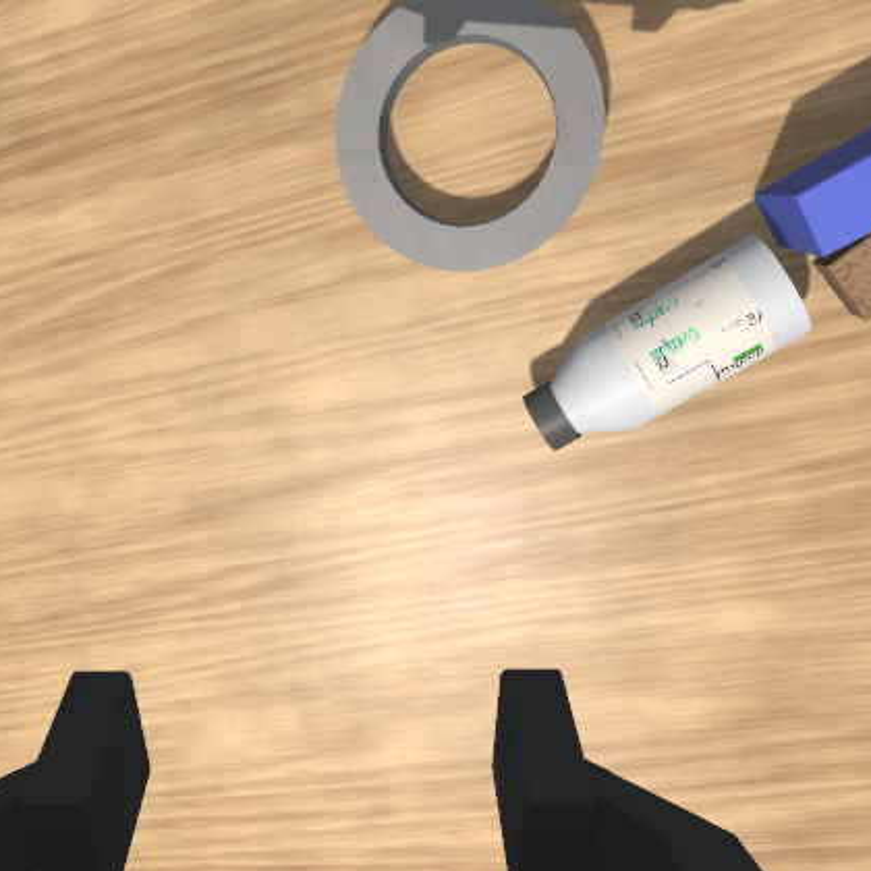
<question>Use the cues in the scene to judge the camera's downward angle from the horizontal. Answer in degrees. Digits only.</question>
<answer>74</answer>
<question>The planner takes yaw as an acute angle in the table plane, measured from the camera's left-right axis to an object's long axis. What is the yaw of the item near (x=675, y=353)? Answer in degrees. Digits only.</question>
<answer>33</answer>
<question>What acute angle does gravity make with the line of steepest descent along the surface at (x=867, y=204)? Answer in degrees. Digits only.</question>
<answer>90</answer>
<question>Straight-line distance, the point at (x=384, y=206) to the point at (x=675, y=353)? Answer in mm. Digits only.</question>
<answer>141</answer>
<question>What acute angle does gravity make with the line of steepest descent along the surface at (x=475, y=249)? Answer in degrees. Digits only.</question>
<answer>90</answer>
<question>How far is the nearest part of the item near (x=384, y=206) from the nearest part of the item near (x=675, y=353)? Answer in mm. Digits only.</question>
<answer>44</answer>
